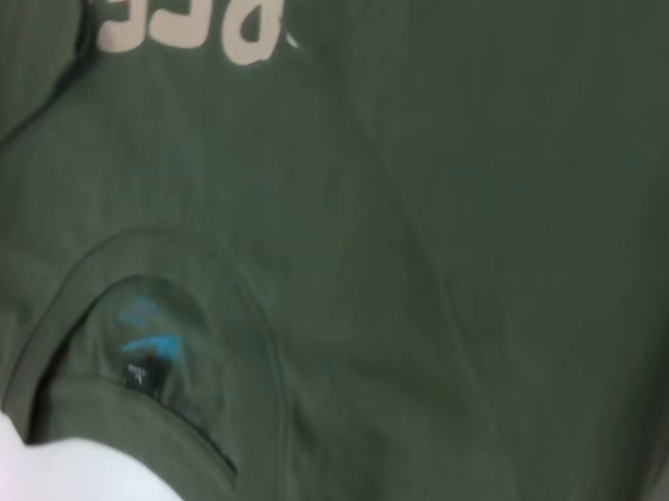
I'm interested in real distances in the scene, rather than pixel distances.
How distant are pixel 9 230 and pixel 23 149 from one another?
0.039 metres

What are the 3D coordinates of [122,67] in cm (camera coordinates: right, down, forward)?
(-8.9, -7.7, 36.5)

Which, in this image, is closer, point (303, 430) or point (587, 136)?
point (587, 136)

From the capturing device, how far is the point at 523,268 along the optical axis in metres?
0.232

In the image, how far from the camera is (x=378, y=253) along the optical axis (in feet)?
0.877

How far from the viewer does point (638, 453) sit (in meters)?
0.210

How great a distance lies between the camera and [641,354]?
21.0 cm

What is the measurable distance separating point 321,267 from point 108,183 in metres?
0.128

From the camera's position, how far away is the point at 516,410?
0.760 feet

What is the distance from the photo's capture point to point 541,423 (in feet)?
0.741

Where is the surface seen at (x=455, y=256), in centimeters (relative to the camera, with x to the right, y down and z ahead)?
(3.5, 0.2, 24.8)

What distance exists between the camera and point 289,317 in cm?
29.1

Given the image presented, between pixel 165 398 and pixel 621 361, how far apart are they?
0.602ft

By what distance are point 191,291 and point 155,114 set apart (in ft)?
0.249

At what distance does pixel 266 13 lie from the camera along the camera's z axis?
0.309 metres

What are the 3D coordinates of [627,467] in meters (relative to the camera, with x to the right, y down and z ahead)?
(0.072, 0.054, 0.212)

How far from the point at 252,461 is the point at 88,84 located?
0.606 feet

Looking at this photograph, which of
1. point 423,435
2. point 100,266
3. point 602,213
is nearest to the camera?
point 602,213

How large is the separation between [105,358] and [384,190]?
155 mm

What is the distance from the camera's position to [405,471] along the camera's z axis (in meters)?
0.256

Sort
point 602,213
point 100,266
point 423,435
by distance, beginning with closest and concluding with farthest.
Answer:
1. point 602,213
2. point 423,435
3. point 100,266

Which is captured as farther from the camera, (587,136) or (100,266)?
(100,266)

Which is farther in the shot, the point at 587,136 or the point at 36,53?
the point at 36,53
